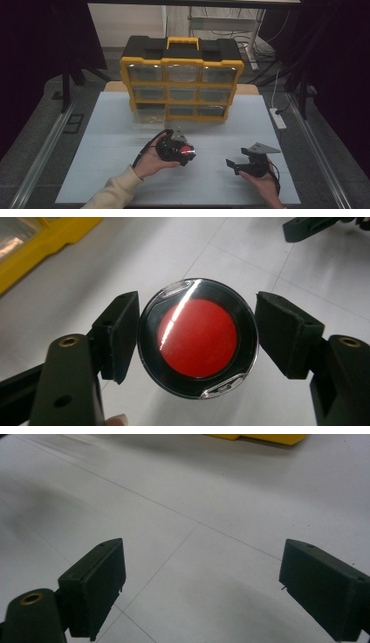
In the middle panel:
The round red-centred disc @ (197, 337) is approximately 0.036 m in width.
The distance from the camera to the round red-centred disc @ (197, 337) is 0.089 m.
